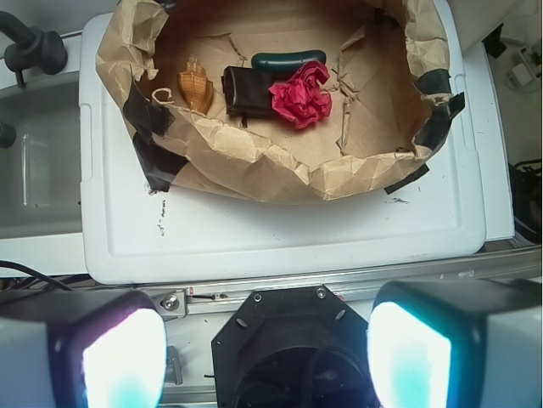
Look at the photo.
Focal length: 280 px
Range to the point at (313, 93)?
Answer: about 27 centimetres
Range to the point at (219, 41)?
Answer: about 29 centimetres
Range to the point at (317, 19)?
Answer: about 29 centimetres
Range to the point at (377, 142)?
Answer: about 28 centimetres
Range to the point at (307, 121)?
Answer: about 28 centimetres
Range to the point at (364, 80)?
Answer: about 28 centimetres
